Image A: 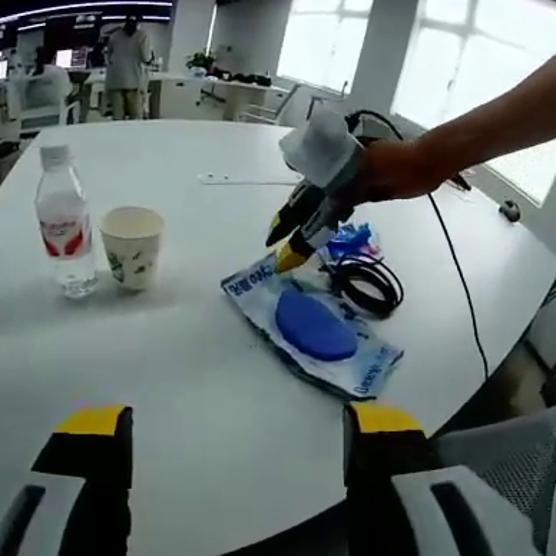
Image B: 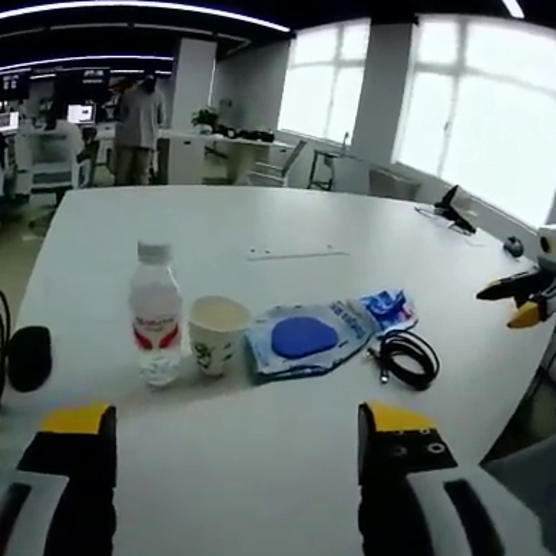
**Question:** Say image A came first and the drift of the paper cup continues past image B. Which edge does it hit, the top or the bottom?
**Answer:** the bottom

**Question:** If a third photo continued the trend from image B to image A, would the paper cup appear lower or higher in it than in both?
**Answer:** higher

